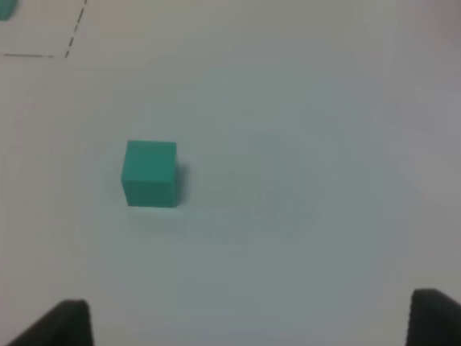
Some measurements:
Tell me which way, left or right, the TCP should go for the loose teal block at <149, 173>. Looks like left.
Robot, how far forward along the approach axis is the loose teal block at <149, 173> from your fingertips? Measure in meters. 0.256 m.
